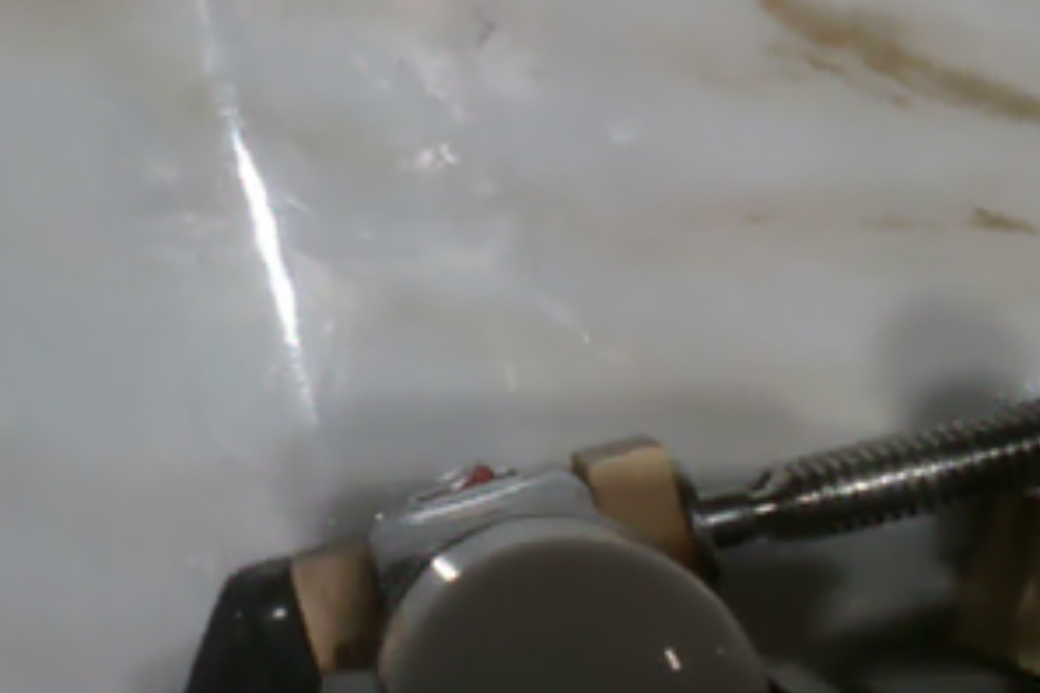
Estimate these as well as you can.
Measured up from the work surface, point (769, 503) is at 2 centimeters.
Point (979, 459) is 2 centimeters above the work surface.
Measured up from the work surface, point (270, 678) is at 3 centimeters.
